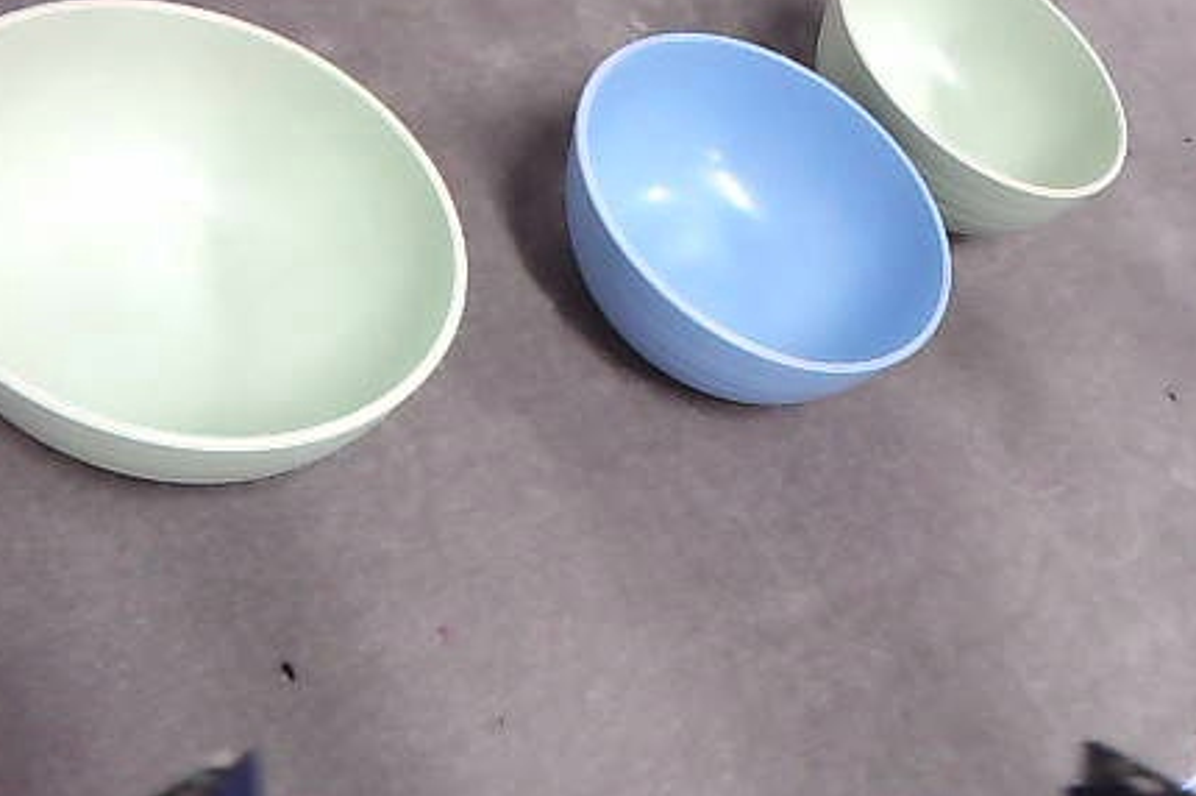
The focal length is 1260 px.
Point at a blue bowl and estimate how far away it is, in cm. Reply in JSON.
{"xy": [755, 229], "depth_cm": 46.7}
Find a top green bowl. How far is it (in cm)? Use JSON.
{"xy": [162, 229], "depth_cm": 36.4}
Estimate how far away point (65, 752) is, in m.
0.295
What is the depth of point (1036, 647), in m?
0.445
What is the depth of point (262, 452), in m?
0.301
